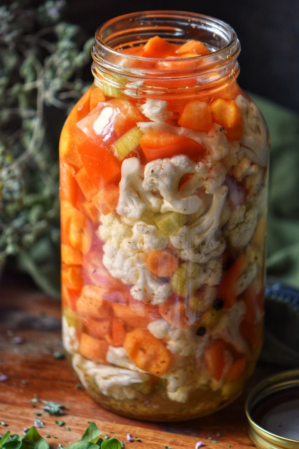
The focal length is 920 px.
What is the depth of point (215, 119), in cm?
48.9
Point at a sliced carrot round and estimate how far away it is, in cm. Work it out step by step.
Location: (147, 351)
Opposite edges: (128, 333), (166, 370)
Size in pixels = sqrt((166 - 128)^2 + (370 - 333)^2) = 53 px
Actual size ≈ 3.0 cm
Depth = focal length * actual size / size in pixels = 920 * 3.0 / 53 = 52.1 cm
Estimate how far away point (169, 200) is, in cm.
47.9
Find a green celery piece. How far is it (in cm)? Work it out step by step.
Location: (169, 222)
Opposite edges: (155, 223), (187, 219)
Size in pixels = sqrt((187 - 155)^2 + (223 - 219)^2) = 32 px
Actual size ≈ 1.7 cm
Depth = focal length * actual size / size in pixels = 920 * 1.7 / 32 = 48.9 cm
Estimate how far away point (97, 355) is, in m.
0.54
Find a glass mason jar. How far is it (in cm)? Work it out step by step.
Location: (163, 222)
Opposite edges: (160, 420), (166, 11)
Size in pixels = sqrt((166 - 160)^2 + (420 - 11)^2) = 409 px
Actual size ≈ 22.5 cm
Depth = focal length * actual size / size in pixels = 920 * 22.5 / 409 = 50.6 cm
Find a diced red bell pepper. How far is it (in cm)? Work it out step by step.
Location: (99, 164)
Opposite edges: (83, 142), (113, 182)
Size in pixels = sqrt((113 - 83)^2 + (182 - 142)^2) = 50 px
Actual size ≈ 2.7 cm
Depth = focal length * actual size / size in pixels = 920 * 2.7 / 50 = 49.7 cm
